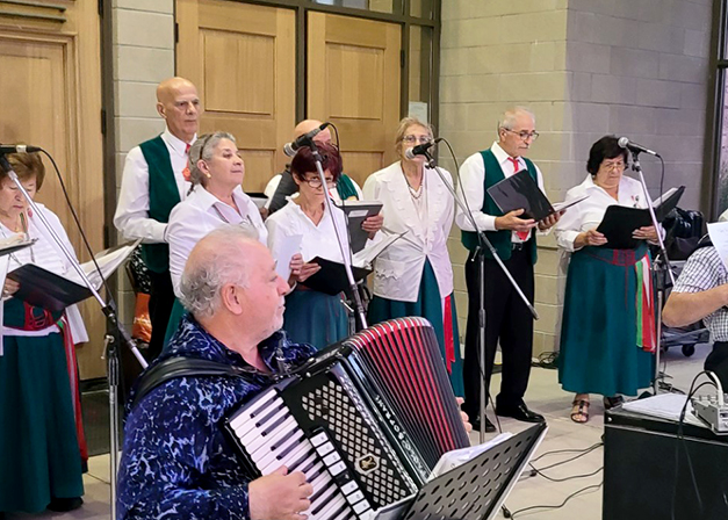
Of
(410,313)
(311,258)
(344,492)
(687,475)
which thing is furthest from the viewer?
(410,313)

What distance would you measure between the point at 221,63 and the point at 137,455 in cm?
415

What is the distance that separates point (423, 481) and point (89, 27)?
3.80 m

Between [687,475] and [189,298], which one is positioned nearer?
[189,298]

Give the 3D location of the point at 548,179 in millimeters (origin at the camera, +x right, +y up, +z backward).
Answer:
(1215, 531, -6639)

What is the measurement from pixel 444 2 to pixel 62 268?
4488mm

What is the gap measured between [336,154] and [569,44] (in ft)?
10.2

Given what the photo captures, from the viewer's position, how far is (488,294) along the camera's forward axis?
202 inches

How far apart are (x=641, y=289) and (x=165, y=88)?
255cm

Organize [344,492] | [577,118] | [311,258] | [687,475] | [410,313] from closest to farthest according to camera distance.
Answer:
[344,492] → [687,475] → [311,258] → [410,313] → [577,118]

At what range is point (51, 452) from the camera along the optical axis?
3.63 m

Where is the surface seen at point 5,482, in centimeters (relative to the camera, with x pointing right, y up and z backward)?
(-129, -80, -352)

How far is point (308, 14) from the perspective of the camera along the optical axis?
622 centimetres

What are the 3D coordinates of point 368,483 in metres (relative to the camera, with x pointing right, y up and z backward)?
(0.01, -0.43, -1.90)

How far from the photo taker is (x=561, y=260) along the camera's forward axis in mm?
6492

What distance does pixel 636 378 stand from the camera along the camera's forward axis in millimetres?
5133

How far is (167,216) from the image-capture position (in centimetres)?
455

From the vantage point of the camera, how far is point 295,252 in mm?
3822

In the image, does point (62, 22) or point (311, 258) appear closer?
point (311, 258)

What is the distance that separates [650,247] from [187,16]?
2905 millimetres

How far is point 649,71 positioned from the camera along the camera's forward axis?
7.14 meters

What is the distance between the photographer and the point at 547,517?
3.82 meters

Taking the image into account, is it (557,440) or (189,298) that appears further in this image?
(557,440)
